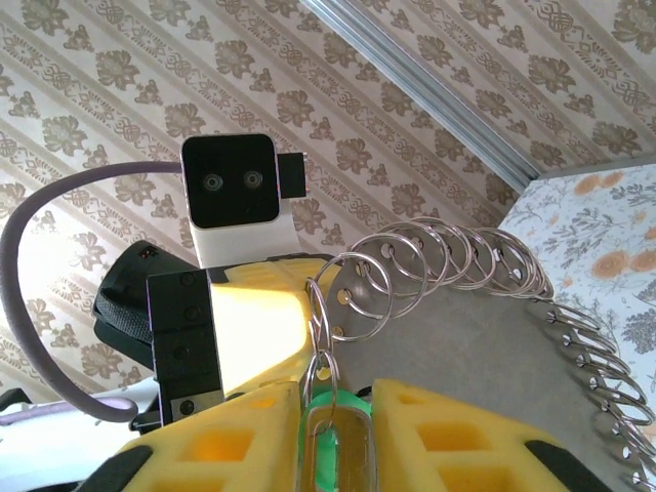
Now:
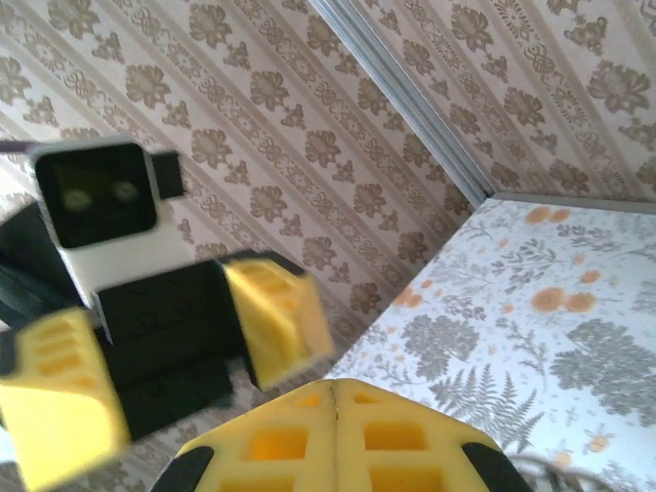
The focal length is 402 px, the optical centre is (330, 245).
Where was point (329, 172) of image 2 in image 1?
[363, 178]
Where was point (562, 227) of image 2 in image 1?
[615, 190]
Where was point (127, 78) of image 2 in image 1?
[166, 117]
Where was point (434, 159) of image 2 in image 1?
[468, 150]
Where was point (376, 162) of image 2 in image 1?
[409, 162]
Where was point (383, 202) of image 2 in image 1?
[422, 201]
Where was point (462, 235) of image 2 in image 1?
[510, 221]
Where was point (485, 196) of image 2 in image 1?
[529, 179]
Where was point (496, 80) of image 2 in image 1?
[516, 52]
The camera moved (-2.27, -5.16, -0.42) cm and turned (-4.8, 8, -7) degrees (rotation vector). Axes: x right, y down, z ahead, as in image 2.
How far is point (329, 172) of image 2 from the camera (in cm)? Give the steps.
In image 1: (363, 178)
Lens distortion: small
With the camera's turn undone = (363, 178) rotated by (4.8, -8, 7) degrees = (317, 144)
Disparity in y = 144 − 172 = -28 px
Pixels from centre = 144 − 245 = -101 px
Depth = (focal length × move down − pixels from centre × move ahead) ÷ disparity = (402 × (-5.16) − (-101) × (-0.42)) ÷ (-28) = (-2074.32 − 42.42) ÷ (-28) = -2116.74 ÷ (-28) = 75.6 cm
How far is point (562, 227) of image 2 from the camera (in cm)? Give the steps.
In image 1: (615, 190)
Lens distortion: small
With the camera's turn undone = (615, 190) rotated by (4.8, -8, 7) degrees = (546, 191)
Disparity in y = 191 − 227 = -36 px
Pixels from centre = 191 − 245 = -54 px
Depth = (focal length × move down − pixels from centre × move ahead) ÷ disparity = (402 × (-5.16) − (-54) × (-0.42)) ÷ (-36) = (-2074.32 − 22.68) ÷ (-36) = -2097 ÷ (-36) = 58.2 cm
